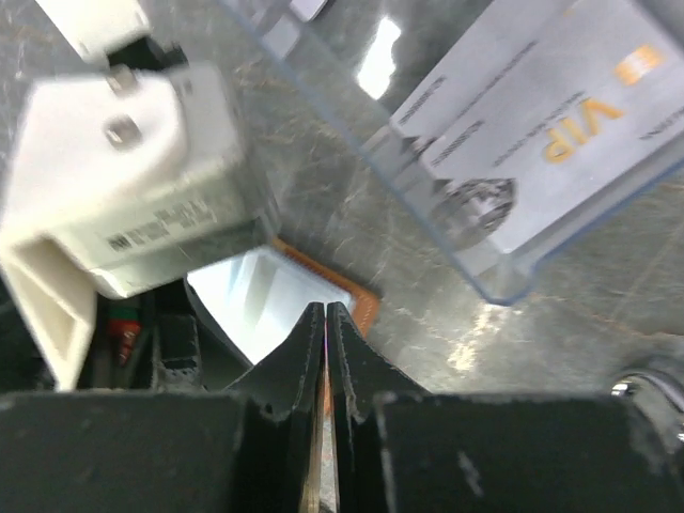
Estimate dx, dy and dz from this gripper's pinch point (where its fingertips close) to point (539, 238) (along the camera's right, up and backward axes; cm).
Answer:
(9.0, 2.5, -5.2)

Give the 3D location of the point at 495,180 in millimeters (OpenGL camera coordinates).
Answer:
(66, 33, -201)

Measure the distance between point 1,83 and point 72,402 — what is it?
36.6 centimetres

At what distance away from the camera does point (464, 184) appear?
0.21 meters

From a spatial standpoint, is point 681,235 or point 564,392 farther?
point 564,392

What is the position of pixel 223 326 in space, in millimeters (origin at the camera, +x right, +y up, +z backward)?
(-72, -43, -280)

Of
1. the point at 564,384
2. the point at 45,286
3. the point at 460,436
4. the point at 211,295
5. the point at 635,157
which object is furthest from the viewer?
the point at 211,295

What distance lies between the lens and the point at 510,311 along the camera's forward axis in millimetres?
217

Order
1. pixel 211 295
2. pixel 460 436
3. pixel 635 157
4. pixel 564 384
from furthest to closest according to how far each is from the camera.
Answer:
pixel 211 295, pixel 564 384, pixel 635 157, pixel 460 436

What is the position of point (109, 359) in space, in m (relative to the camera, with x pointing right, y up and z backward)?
(-0.060, -0.027, -0.118)

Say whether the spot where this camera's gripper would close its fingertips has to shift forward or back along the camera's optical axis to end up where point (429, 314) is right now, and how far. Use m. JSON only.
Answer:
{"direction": "forward", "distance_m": 0.084}

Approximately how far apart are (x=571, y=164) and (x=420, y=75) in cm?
7.2

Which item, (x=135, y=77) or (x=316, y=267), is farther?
(x=316, y=267)

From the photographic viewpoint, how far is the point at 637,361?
202 millimetres

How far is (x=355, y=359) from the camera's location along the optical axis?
0.10 meters

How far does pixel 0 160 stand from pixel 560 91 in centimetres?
36.7

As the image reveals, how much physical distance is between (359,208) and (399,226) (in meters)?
0.02

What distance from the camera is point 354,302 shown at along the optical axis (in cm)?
23.8

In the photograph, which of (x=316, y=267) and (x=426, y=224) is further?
(x=316, y=267)

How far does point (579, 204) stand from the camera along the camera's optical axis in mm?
191

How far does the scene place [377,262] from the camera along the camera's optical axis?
235mm

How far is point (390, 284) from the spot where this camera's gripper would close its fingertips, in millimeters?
93

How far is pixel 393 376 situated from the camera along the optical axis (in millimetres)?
86

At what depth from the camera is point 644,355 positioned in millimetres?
200

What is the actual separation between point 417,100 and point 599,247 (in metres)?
0.10

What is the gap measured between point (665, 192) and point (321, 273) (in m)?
0.15

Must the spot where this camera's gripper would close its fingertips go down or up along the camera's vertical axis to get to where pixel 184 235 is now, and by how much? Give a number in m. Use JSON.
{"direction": "up", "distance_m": 0.022}
